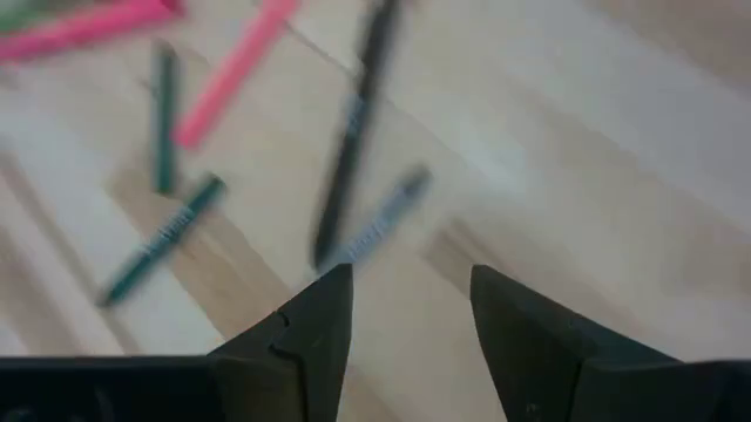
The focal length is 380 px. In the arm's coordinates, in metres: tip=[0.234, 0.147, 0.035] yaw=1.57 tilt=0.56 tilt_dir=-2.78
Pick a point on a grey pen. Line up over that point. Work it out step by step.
Grey pen: at (383, 219)
Going straight down, the gripper lands at: (429, 278)
Gap right in the picture ≈ -0.019 m
Gap up in the picture ≈ 0.025 m
Picture right, in the arm's axes = (cos(yaw), sin(yaw)) = (cos(1.57), sin(1.57)) = (0.001, 1.000)
Picture up, in the arm's axes = (-sin(yaw), cos(yaw)) = (-1.000, 0.001)
Move = gap right · picture right + gap up · picture up = -0.019 · (0.001, 1.000) + 0.025 · (-1.000, 0.001) = (-0.025, -0.019) m
Target = tip + move = (0.234, 0.147) + (-0.025, -0.019) = (0.209, 0.128) m
Distance to move = √((-0.025)² + (-0.019)²) = 0.031 m
Lined up before moving (within 0.02 m)? 0.031 ≥ 0.02, so no
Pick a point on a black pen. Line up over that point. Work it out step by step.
Black pen: at (350, 128)
Going straight down, the gripper lands at: (429, 278)
Gap right in the picture ≈ -0.035 m
Gap up in the picture ≈ 0.068 m
Picture right, in the arm's axes = (cos(yaw), sin(yaw)) = (cos(1.57), sin(1.57)) = (0.001, 1.000)
Picture up, in the arm's axes = (-sin(yaw), cos(yaw)) = (-1.000, 0.001)
Move = gap right · picture right + gap up · picture up = -0.035 · (0.001, 1.000) + 0.068 · (-1.000, 0.001) = (-0.068, -0.035) m
Target = tip + move = (0.234, 0.147) + (-0.068, -0.035) = (0.166, 0.112) m
Distance to move = √((-0.068)² + (-0.035)²) = 0.076 m
Lined up before moving (within 0.02 m)? 0.076 ≥ 0.02, so no
